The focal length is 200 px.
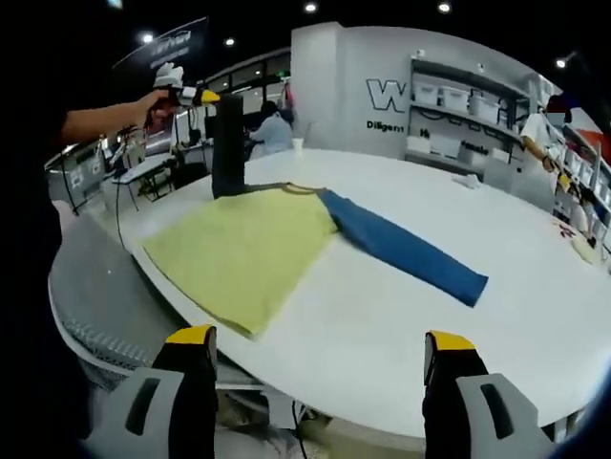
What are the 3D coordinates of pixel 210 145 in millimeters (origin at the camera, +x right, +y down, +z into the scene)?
(-1379, -1209, 2147)

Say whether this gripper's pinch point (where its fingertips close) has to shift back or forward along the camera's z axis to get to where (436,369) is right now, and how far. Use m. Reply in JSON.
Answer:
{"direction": "back", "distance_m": 0.065}

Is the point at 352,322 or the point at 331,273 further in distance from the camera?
the point at 331,273

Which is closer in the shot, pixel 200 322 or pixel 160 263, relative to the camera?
pixel 200 322

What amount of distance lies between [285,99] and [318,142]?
2.629ft

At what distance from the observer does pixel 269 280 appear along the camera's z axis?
27.0 cm

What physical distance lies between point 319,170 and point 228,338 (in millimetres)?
693

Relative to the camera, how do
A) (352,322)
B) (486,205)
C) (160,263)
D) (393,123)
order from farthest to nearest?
1. (393,123)
2. (486,205)
3. (160,263)
4. (352,322)

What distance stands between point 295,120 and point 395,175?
2378 millimetres

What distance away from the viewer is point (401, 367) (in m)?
0.164

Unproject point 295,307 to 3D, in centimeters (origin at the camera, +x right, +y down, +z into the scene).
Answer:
(-2.6, 8.3, 23.6)

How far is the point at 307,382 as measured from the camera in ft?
0.515

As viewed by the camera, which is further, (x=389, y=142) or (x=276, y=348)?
(x=389, y=142)

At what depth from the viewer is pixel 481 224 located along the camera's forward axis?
0.424 meters

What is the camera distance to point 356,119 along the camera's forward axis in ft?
7.916

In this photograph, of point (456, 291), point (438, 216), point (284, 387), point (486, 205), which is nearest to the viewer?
point (284, 387)

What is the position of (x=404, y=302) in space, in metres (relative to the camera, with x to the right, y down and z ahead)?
(0.113, 0.082, 0.237)

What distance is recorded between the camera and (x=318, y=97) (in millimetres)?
2244

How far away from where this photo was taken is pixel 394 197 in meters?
0.540

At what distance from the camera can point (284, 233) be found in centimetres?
36.9

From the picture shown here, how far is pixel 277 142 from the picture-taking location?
2.150m

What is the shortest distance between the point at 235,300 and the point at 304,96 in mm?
2923

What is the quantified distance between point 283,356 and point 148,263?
12.71 inches

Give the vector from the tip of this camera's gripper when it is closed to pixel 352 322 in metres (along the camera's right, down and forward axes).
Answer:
(0.030, 0.041, 0.090)

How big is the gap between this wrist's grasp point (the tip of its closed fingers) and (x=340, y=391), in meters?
0.089

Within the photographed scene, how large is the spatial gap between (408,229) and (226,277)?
349 mm

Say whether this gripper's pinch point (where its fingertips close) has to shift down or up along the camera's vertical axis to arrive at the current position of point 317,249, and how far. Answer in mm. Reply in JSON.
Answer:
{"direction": "up", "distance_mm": 39}
